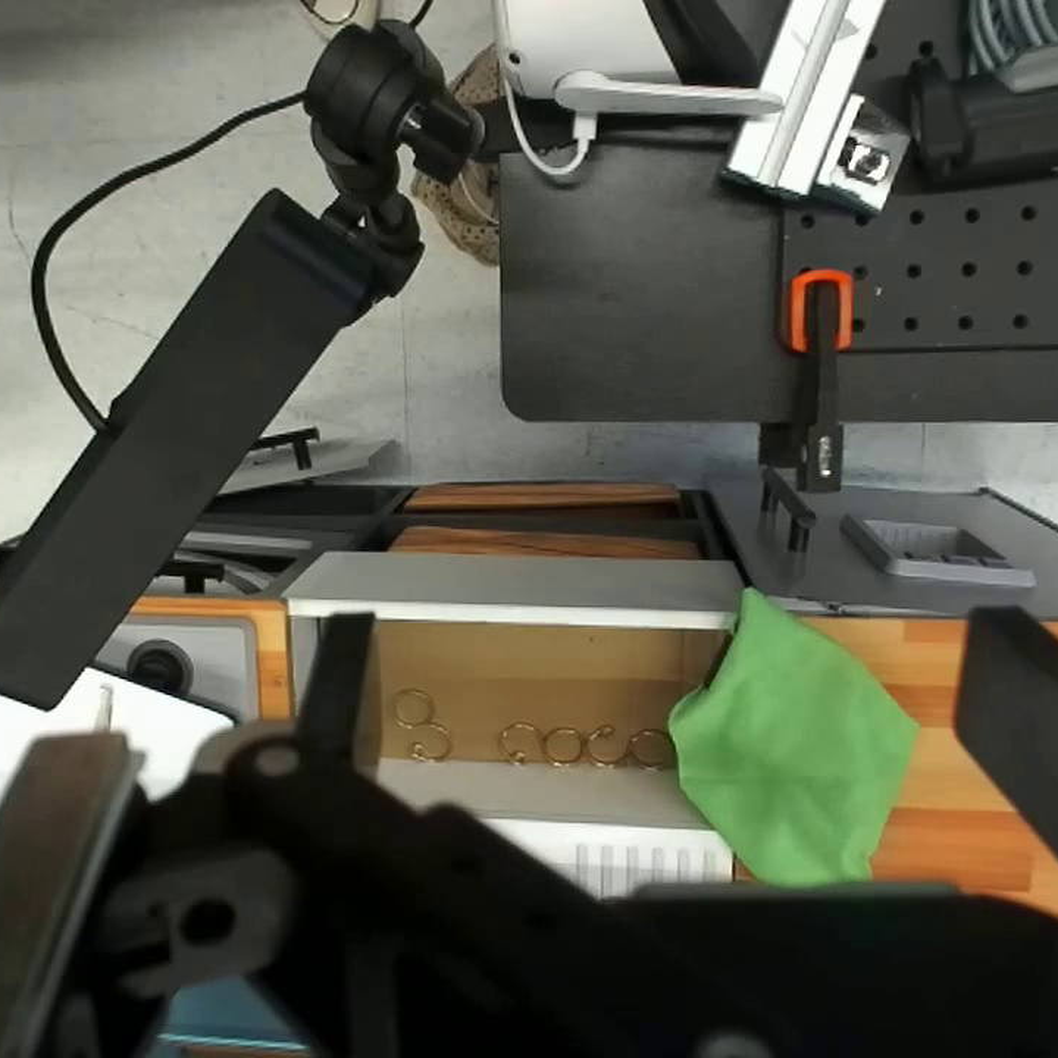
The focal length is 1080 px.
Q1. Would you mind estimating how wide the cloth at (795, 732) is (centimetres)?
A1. 16.0 cm

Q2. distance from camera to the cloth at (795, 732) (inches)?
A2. 29.8 in

